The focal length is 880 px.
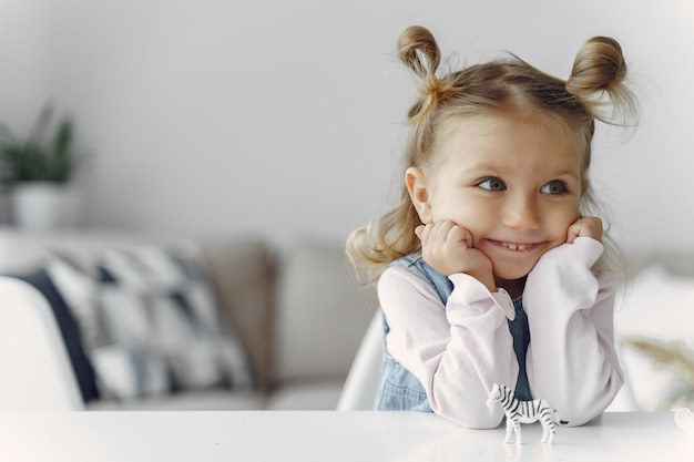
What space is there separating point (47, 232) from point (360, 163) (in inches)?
41.0

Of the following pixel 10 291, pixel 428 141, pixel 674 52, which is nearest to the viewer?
pixel 428 141

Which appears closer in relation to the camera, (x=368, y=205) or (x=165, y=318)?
(x=165, y=318)

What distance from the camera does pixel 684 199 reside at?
9.17ft

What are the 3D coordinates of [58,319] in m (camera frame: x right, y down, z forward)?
(-0.72, 0.22, 2.20)

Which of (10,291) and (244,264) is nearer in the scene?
(10,291)

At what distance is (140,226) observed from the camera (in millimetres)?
3055

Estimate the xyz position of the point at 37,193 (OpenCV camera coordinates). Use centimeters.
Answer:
(-98, -12, 278)

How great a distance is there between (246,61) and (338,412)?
94.3 inches

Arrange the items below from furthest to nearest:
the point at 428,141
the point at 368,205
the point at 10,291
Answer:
the point at 368,205, the point at 10,291, the point at 428,141

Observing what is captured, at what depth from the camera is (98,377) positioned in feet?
7.41

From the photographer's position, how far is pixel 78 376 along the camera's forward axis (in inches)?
87.4

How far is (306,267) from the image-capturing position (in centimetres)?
269

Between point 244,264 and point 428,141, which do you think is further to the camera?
point 244,264

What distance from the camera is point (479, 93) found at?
2.62ft

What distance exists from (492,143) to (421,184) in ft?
0.34

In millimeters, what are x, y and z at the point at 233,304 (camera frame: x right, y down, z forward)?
(-350, 226, 2703)

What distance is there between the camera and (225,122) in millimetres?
2979

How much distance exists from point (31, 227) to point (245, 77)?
855mm

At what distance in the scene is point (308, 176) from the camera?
2.98 m

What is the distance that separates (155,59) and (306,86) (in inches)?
20.8

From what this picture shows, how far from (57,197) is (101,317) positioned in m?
0.64

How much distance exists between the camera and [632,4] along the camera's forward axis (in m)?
2.57
